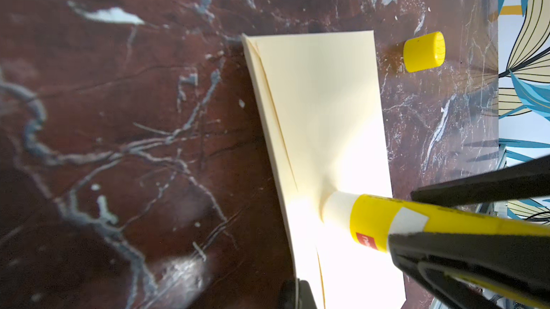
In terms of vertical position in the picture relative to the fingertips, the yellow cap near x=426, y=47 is further up.
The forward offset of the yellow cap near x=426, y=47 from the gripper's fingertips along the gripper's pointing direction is 14.2 centimeters.
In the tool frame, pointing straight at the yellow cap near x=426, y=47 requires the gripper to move up.
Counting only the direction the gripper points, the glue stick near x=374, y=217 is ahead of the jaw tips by 2.3 centimeters.
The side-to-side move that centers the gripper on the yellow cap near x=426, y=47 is 10.5 centimeters right.
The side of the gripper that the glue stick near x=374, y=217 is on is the right.
